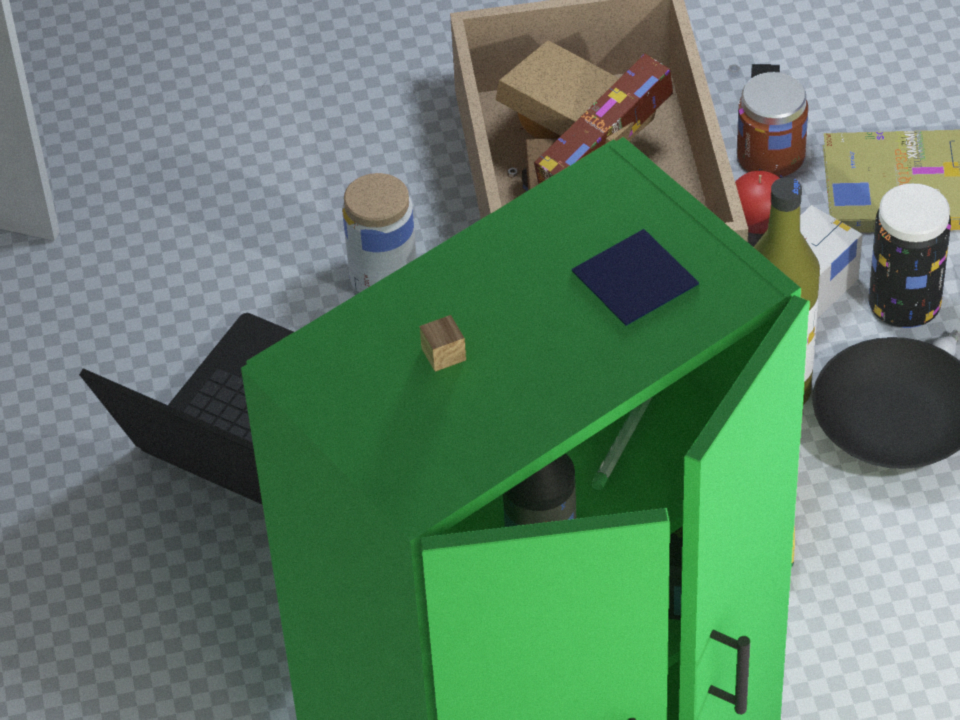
Which of the box at (610, 115) and the block at (442, 343) is at the front, depth-wise? -> The block
Which of pixel (575, 157) and the tile at (635, 277) is at the front, depth-wise? -> The tile at (635, 277)
Which of pixel (390, 214) and the pencil at (619, 445) is at the front, depth-wise? -> The pencil at (619, 445)
Which of pixel (770, 545) and pixel (813, 383) is at the front, depth-wise? -> Pixel (770, 545)
Which of pixel (307, 604) and pixel (830, 198) is at the front, depth-wise? -> Pixel (307, 604)
Guess how far pixel (621, 34) is from the lens. -> 3.35 meters
The box at (610, 115) to the tile at (635, 277), how far? -> 0.84 meters
Roughly how far is the block at (442, 343) from pixel (621, 34) in the actual scene? -> 1.11 meters
